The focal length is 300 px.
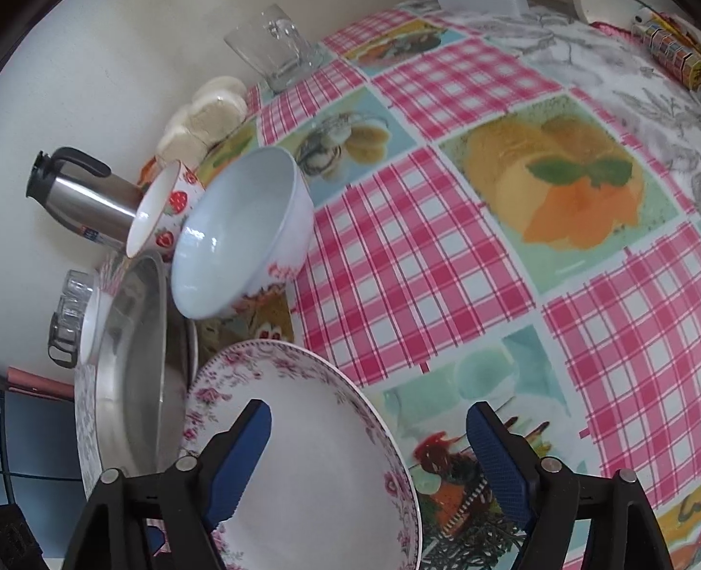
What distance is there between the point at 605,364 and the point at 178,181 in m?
0.331

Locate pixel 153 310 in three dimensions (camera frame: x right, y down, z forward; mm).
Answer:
(-188, 18, 236)

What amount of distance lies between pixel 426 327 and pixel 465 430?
0.172 feet

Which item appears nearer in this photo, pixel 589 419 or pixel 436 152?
pixel 589 419

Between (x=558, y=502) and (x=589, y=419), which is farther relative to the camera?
(x=589, y=419)

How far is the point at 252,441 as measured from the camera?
0.294 feet

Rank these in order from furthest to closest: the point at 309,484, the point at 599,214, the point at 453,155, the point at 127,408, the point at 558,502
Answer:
the point at 127,408 > the point at 453,155 > the point at 309,484 > the point at 599,214 > the point at 558,502

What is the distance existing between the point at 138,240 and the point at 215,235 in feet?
0.521

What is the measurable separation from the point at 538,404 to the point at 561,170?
0.127 m

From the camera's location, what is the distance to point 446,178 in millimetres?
162

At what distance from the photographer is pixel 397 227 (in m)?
0.167

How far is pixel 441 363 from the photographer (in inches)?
5.12

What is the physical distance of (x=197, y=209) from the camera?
196mm

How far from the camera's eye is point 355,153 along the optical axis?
207mm

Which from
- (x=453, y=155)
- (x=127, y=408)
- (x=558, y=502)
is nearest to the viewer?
(x=558, y=502)

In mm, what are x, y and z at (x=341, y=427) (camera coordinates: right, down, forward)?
(-5, 71, 136)

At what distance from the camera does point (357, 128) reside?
21.6 centimetres

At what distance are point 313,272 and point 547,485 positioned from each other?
16.6 cm

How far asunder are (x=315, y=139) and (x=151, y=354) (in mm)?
238

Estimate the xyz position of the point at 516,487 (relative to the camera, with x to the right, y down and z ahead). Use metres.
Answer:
(0.046, 0.055, 0.059)

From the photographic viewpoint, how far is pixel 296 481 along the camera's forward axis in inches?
5.47

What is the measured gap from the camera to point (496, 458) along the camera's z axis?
0.248ft

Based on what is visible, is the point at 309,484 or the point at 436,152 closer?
the point at 309,484
